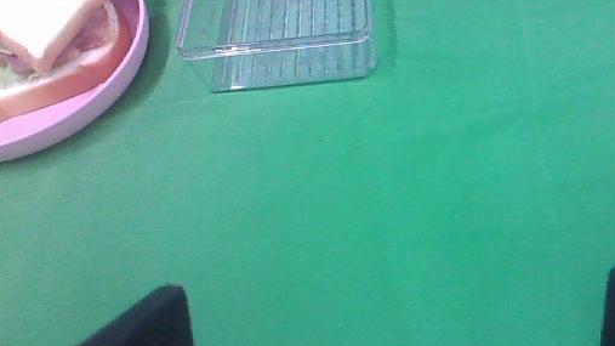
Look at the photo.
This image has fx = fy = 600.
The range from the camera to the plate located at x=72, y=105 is 44.6cm.
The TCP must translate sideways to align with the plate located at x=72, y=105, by 22.3cm to the left.
